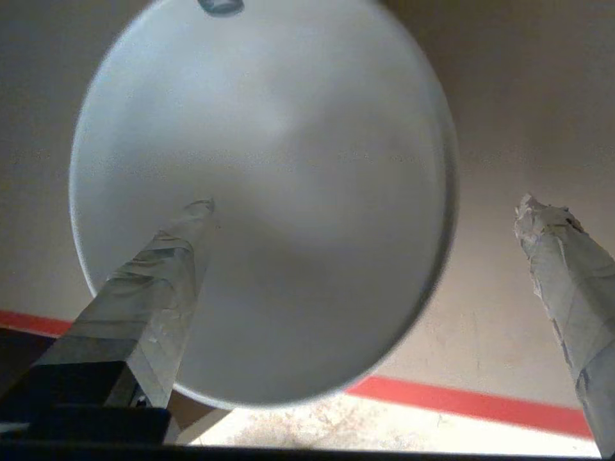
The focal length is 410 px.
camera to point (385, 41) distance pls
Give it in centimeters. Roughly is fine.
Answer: 10 centimeters
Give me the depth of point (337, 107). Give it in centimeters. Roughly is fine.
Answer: 14 centimeters
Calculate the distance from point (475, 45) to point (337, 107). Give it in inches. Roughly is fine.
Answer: 2 inches
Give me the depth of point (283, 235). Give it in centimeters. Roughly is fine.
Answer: 15 centimeters
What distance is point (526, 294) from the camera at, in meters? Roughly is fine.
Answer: 0.14 meters
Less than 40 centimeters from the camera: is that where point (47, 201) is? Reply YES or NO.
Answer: YES
